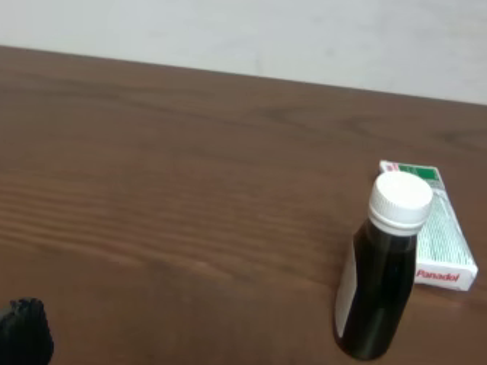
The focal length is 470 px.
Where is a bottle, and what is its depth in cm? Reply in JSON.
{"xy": [377, 282], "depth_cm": 25.0}
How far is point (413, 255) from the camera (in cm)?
24.7
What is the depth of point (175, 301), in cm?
30.5
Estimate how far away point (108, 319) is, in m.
0.289
